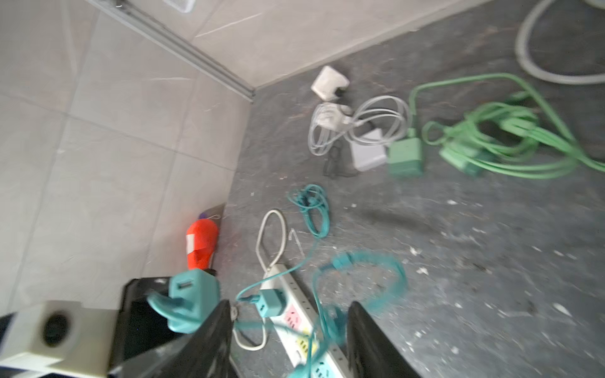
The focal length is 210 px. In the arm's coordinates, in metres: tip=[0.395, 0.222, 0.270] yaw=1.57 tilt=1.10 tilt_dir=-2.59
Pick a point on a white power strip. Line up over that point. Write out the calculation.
White power strip: at (299, 317)
Going straight down, the gripper lands at: (436, 290)
Error right in the image ≈ -0.209 m
Error up in the image ≈ -0.042 m
Image right, in the arm's axes = (cos(yaw), sin(yaw)) = (cos(1.57), sin(1.57)) = (0.001, 1.000)
Image up, in the arm's axes = (-sin(yaw), cos(yaw)) = (-1.000, 0.001)
Move = error right × image right + error up × image up = -0.209 × (0.001, 1.000) + (-0.042) × (-1.000, 0.001) = (0.042, -0.209) m
New position = tip + move = (0.395, 0.222) + (0.042, -0.209) = (0.437, 0.013) m
Distance to move = √(0.042² + (-0.209)²) = 0.213 m
Lined up before the move (within 0.02 m)? 0.213 ≥ 0.02, so no
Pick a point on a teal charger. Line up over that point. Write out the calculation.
Teal charger: at (190, 302)
Going straight down, the gripper lands at: (436, 290)
Error right in the image ≈ -0.108 m
Error up in the image ≈ -0.002 m
Image right, in the arm's axes = (cos(yaw), sin(yaw)) = (cos(1.57), sin(1.57)) = (0.001, 1.000)
Image up, in the arm's axes = (-sin(yaw), cos(yaw)) = (-1.000, 0.001)
Move = error right × image right + error up × image up = -0.108 × (0.001, 1.000) + (-0.002) × (-1.000, 0.001) = (0.002, -0.108) m
New position = tip + move = (0.395, 0.222) + (0.002, -0.108) = (0.397, 0.114) m
Distance to move = √(0.002² + (-0.108)²) = 0.108 m
Lined up before the move (within 0.02 m)? 0.108 ≥ 0.02, so no
